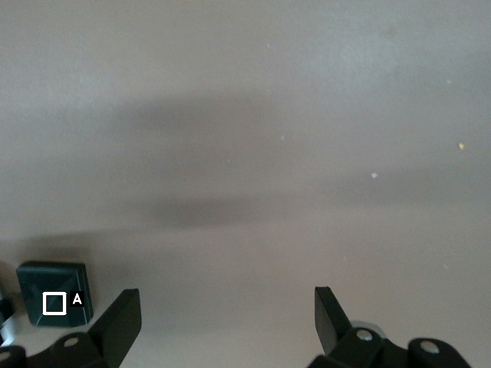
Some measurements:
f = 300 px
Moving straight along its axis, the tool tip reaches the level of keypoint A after 6.8 inches.
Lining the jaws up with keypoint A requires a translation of 8.4 inches left and 3.9 inches down.
